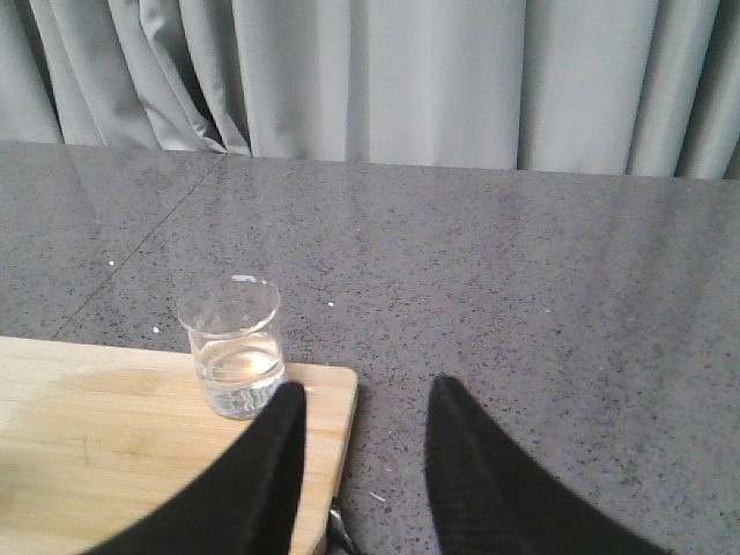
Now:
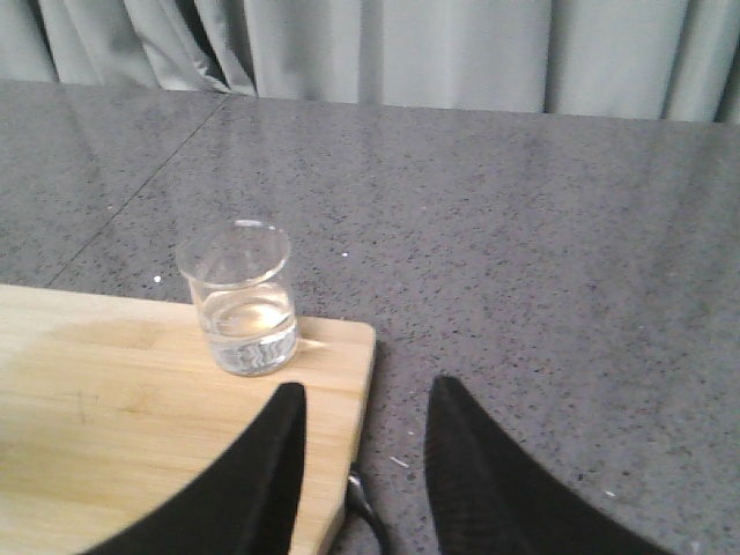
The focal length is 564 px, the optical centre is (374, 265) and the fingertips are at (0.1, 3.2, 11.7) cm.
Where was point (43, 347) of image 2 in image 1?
[49, 395]
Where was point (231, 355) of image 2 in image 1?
[225, 400]
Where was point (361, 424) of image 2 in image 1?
[342, 462]
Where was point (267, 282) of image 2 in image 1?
[259, 331]
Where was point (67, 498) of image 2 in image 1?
[71, 535]
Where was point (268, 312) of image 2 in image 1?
[259, 359]
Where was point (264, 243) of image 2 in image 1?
[256, 295]
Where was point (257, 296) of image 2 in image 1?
[249, 345]
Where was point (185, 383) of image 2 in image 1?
[182, 426]
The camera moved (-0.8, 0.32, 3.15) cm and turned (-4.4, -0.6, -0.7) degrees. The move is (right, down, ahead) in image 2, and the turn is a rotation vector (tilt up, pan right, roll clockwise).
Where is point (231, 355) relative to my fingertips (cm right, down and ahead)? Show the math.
Match in image 1: (225, 400)
Lens distortion: small
Corrected for the turn = (225, 400) rotated by (4.4, 0.6, 0.7) degrees = (232, 353)
Shift in y = 353 − 355 = -2 px, too small to triangulate
Estimated depth ≈ 26.2 cm
Right of the camera = (x − centre x) × depth ÷ focal length = (231 − 374) × 26.2 ÷ 564 = -6.6 cm
Down from the camera = (y − centre y) × depth ÷ focal length = (355 − 265) × 26.2 ÷ 564 = 4.2 cm
Offset = (right, down, depth) − fingertips = (-6.6, 4.2, 26.2) − (0.1, 3.2, 11.7) = (-6.7, 1.0, 14.5) cm
Is that point where the fingertips would close? no
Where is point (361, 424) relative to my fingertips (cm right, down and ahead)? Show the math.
Match in image 1: (342, 462)
Lens distortion: small
Corrected for the turn = (342, 462) rotated by (4.4, 0.6, 0.7) degrees = (347, 414)
Shift in x = 347 − 361 = -14 px
Pixels from centre = 347 − 374 = -27 px
Depth = (focal length × move right − pixels from centre × move ahead) ÷ shift = (564 × (-0.8) − (-27) × 3.15) ÷ (-14) = (-451.2 − (-85.05)) ÷ (-14) = -366.15 ÷ (-14) = 26.2 cm
Right of the camera = (x − centre x) × depth ÷ focal length = (361 − 374) × 26.2 ÷ 564 = -0.6 cm
Down from the camera = (y − centre y) × depth ÷ focal length = (424 − 265) × 26.2 ÷ 564 = 7.4 cm
Offset = (right, down, depth) − fingertips = (-0.6, 7.4, 26.2) − (0.1, 3.2, 11.7) = (-0.7, 4.2, 14.5) cm
Is that point where the fingertips would close? no
